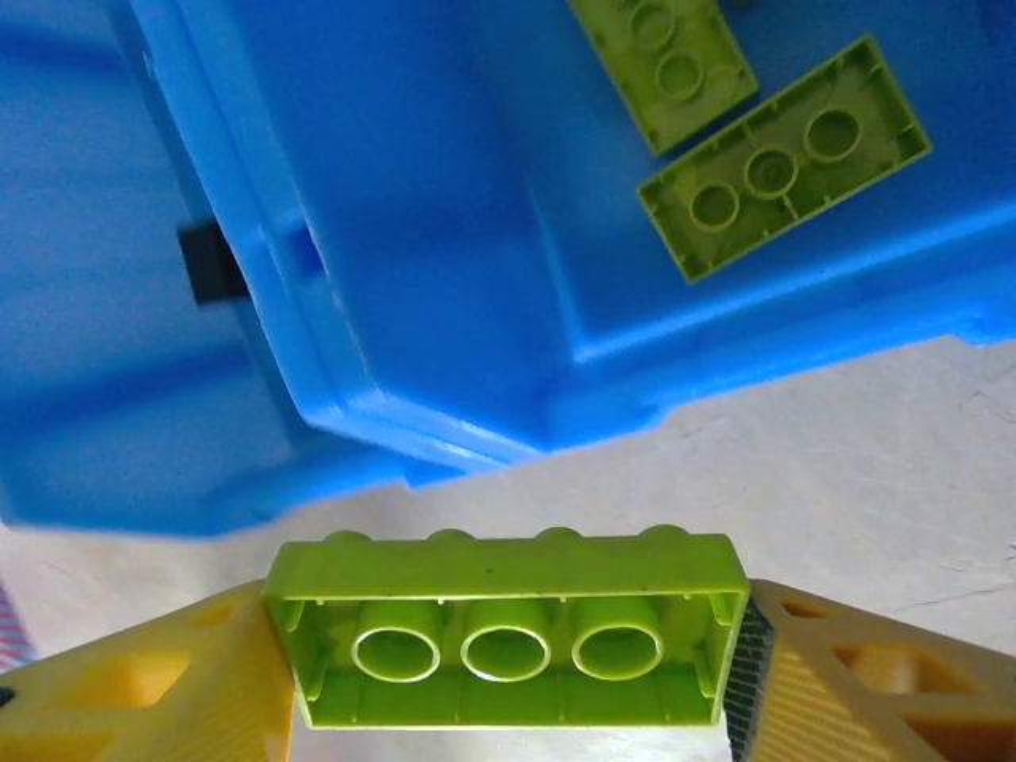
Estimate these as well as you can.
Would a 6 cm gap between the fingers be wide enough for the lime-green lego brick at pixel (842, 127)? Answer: yes
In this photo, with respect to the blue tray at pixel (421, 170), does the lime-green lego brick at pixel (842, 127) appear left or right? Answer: right
